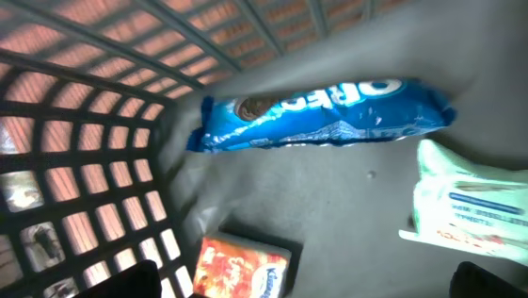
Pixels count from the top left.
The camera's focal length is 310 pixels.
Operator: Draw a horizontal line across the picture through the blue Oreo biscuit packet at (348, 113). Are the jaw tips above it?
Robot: No
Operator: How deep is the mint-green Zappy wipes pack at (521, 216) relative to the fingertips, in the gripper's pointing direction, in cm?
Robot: 10.3 centimeters
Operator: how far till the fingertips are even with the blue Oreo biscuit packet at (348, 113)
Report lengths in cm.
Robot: 14.4 centimeters
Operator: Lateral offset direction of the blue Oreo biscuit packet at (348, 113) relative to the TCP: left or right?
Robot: Right
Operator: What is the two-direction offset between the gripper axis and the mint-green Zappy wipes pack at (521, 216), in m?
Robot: Right by 0.151 meters, then down by 0.048 meters
